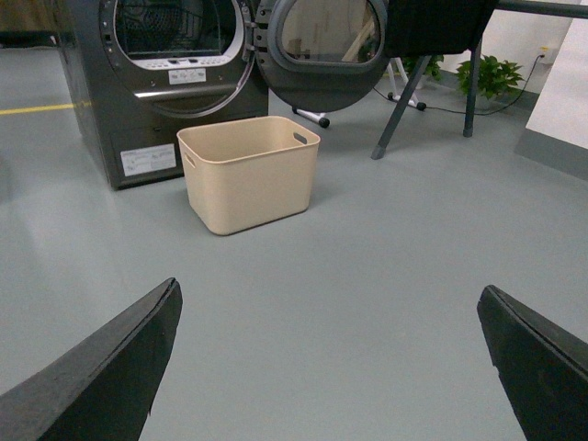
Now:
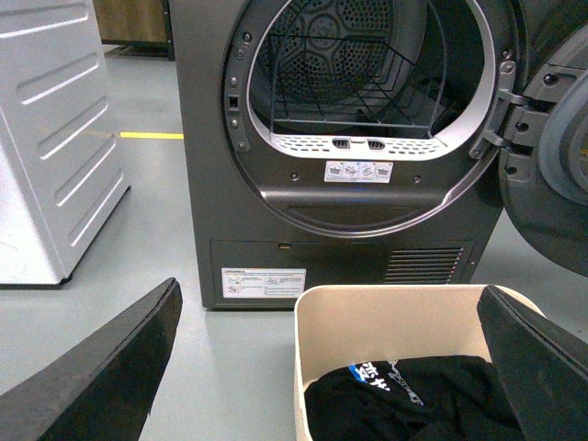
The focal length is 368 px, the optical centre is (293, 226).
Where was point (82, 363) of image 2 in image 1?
on the gripper
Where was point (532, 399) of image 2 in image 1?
on the gripper
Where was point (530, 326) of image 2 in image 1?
on the gripper
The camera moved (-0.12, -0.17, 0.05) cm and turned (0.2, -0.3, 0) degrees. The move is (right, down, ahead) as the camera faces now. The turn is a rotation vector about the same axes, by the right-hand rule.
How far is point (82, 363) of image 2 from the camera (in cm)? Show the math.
Same point in image 1: it moves with the camera, so can't triangulate
Depth ≈ 6.6 cm
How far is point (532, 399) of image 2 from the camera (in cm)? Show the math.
Same point in image 1: it moves with the camera, so can't triangulate
Depth ≈ 8.0 cm
